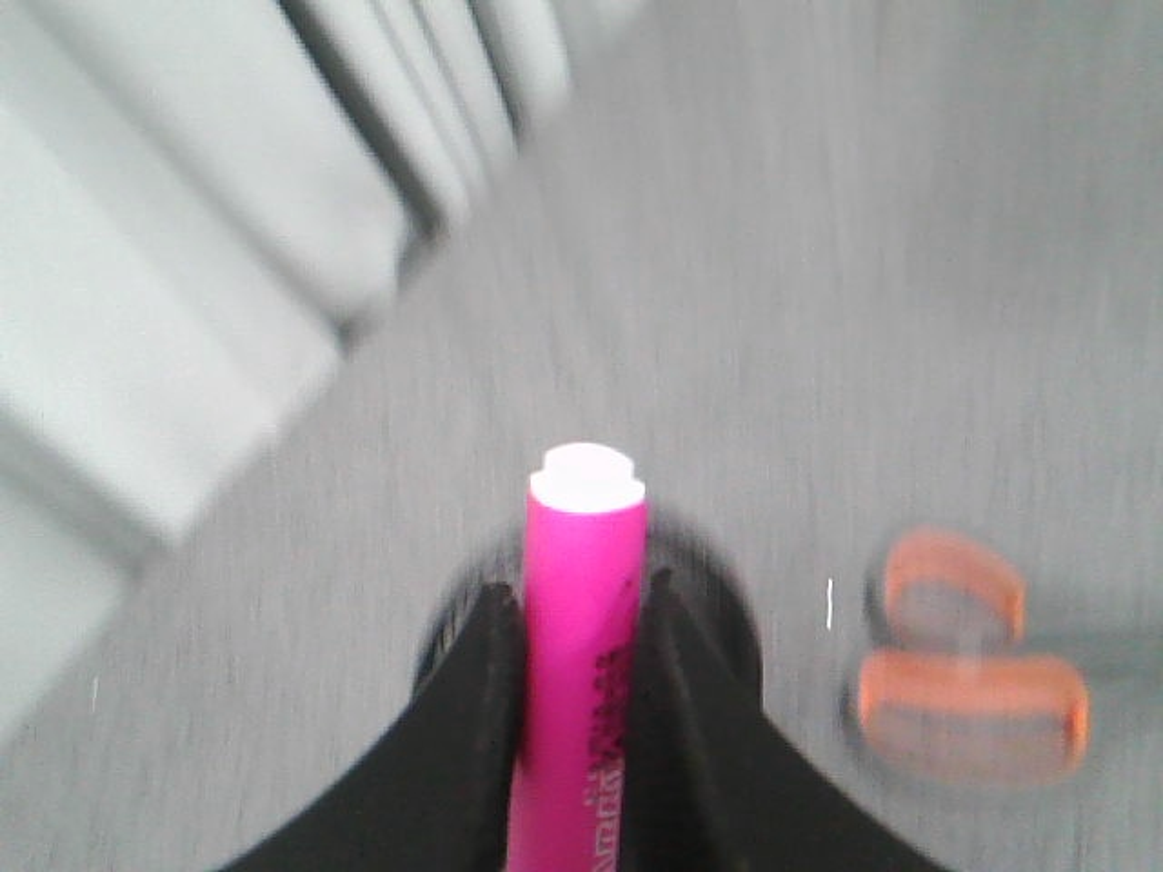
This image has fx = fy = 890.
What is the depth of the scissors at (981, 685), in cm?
28.9
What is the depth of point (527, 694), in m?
0.107
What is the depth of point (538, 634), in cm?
10.4
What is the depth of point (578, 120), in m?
0.563
